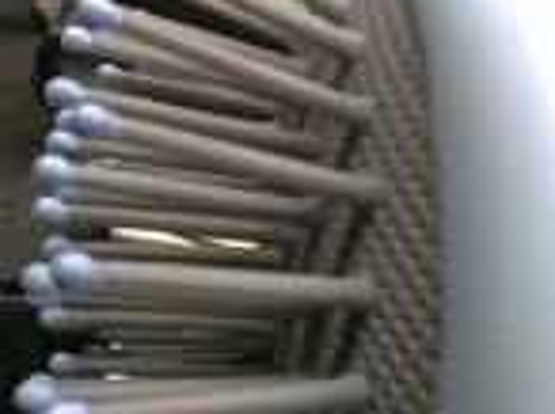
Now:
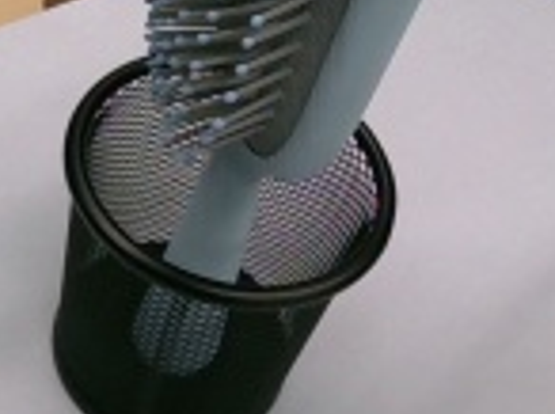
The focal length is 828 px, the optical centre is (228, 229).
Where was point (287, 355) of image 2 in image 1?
out of view
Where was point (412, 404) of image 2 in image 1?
out of view
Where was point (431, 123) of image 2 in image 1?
out of view
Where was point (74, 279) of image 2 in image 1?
out of view
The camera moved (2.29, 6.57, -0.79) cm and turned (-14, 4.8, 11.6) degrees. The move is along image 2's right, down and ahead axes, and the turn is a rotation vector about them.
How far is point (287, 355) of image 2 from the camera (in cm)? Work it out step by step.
Same point in image 1: out of view, so can't triangulate
Depth: about 24.5 cm
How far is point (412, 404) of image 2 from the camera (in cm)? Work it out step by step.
Same point in image 1: out of view, so can't triangulate
Depth: about 30.4 cm
